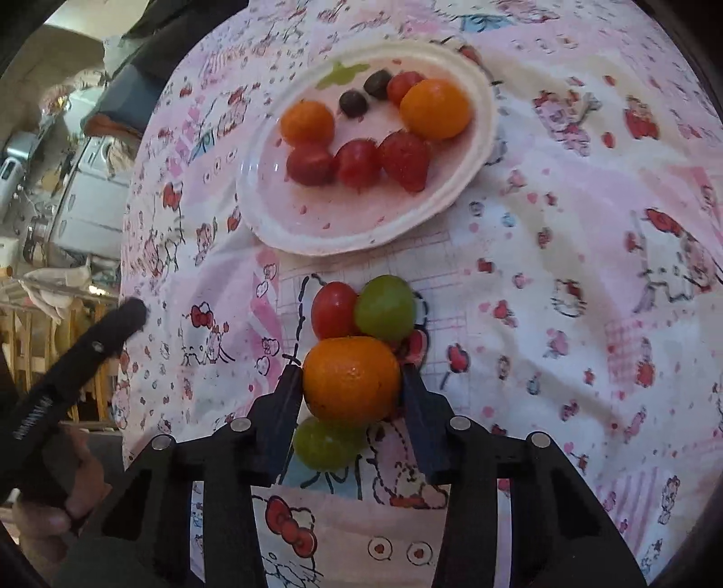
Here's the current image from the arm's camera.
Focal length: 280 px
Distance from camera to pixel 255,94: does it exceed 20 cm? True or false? True
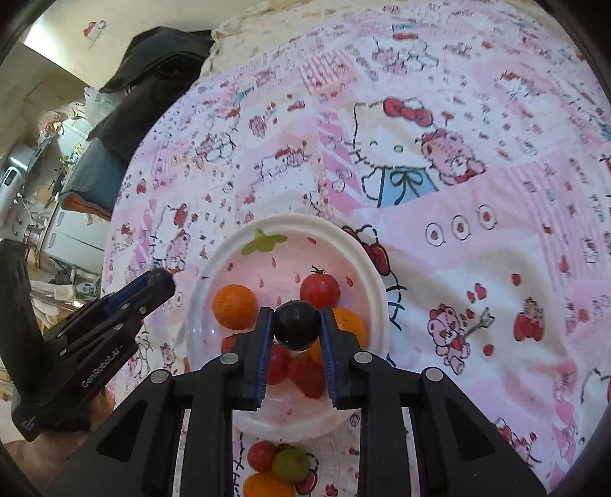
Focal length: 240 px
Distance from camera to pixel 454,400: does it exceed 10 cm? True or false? False
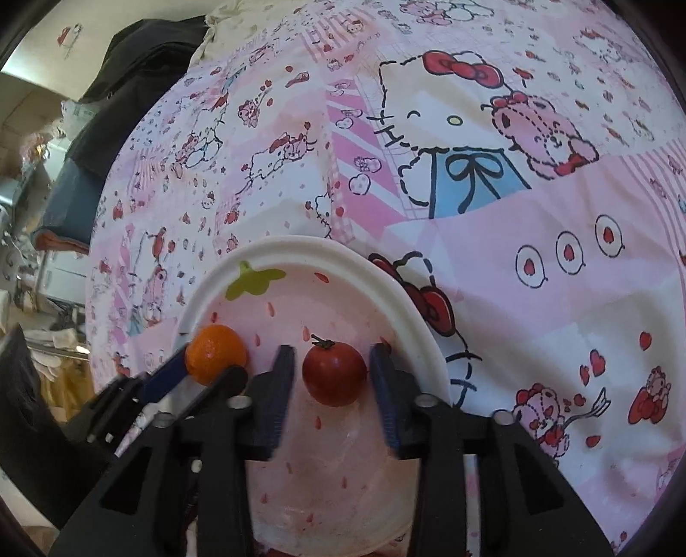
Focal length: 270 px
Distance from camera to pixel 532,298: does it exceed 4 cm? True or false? True
